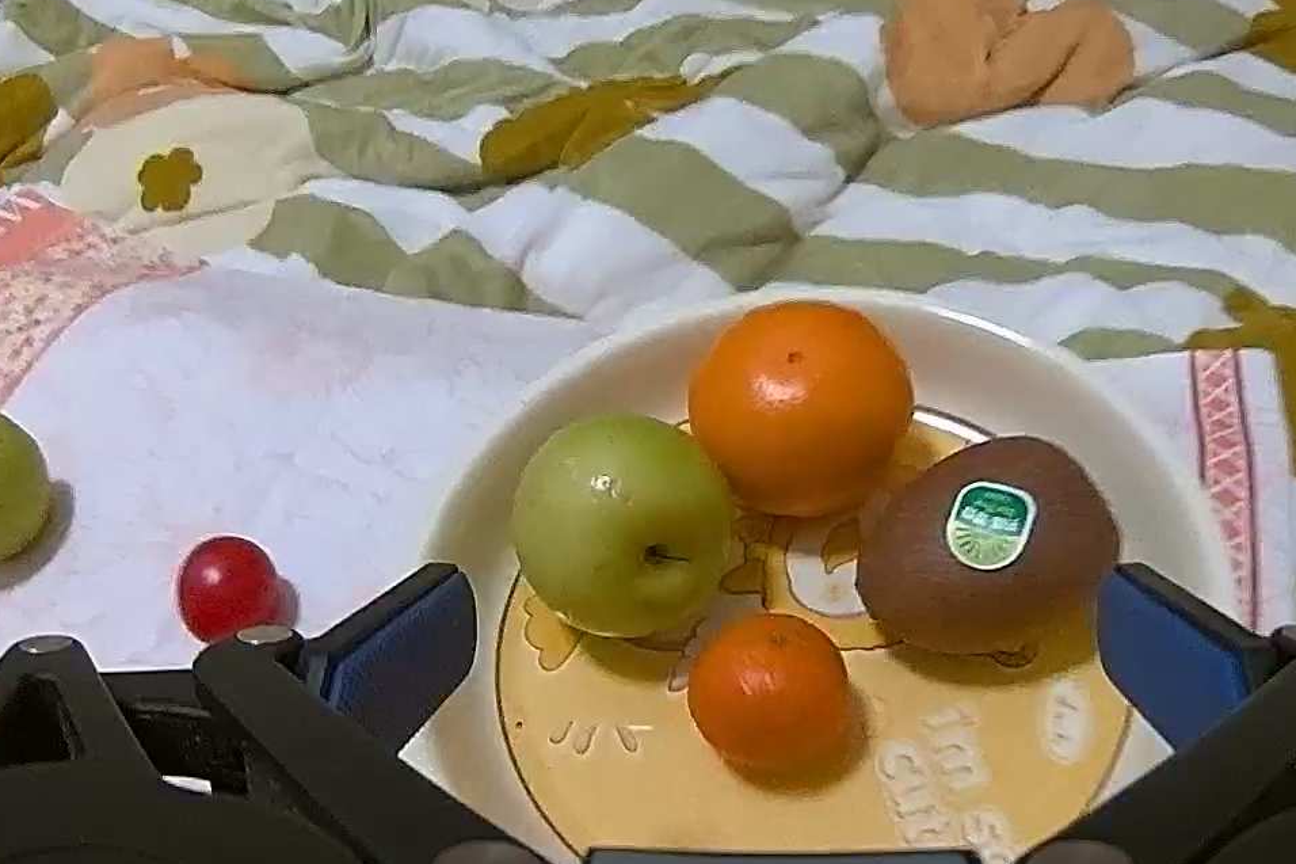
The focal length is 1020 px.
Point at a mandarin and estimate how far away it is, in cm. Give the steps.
Pixel: (799, 398)
Edges: (741, 317), (867, 494)
Size in the image = sqrt((867 - 741)^2 + (494 - 317)^2) = 217 px
Actual size: about 5.8 cm
Depth = focal length * actual size / size in the image = 1020 * 5.8 / 217 = 27.3 cm
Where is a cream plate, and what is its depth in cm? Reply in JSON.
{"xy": [572, 741], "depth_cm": 23.1}
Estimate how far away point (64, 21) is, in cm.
98.4
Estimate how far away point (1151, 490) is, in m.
0.247
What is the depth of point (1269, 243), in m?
0.631
